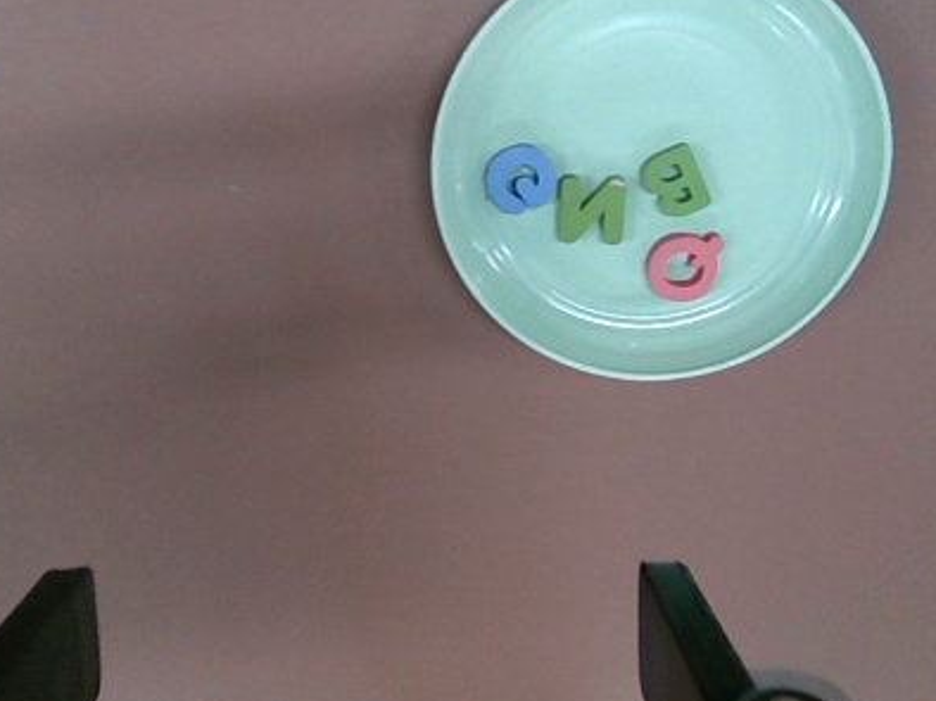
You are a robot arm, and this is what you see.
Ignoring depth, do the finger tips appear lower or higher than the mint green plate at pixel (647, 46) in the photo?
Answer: lower
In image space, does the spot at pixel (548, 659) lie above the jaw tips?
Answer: no
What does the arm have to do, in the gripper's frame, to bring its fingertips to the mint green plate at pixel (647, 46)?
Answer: right: 110 mm, up: 119 mm, forward: 256 mm
